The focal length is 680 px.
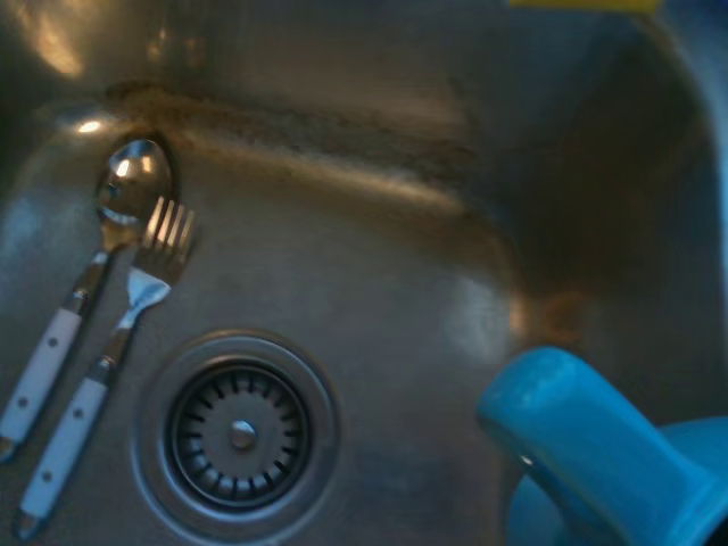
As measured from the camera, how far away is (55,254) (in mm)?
425

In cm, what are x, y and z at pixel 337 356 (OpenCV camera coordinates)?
(-2.3, 5.0, 42.7)

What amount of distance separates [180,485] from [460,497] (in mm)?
166

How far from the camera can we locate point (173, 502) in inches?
15.70

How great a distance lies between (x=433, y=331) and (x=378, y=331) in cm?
3.6

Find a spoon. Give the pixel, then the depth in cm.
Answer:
[122,206], 43.4 cm

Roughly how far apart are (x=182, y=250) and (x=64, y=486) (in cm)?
15.3

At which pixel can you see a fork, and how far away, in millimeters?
[152,255], 431 millimeters

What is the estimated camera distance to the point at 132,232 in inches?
17.05

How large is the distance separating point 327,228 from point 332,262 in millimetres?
23

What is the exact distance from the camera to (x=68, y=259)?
425 millimetres

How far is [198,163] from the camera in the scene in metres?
0.449

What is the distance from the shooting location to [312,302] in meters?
0.434

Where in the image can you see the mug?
[597, 451]

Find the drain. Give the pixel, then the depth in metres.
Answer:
(240, 429), 0.410 metres

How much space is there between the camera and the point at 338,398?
42.0 centimetres

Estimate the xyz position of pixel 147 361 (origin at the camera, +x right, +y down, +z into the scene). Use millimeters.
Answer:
(-137, 51, 415)

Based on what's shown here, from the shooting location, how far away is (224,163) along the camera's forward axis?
45.0 cm
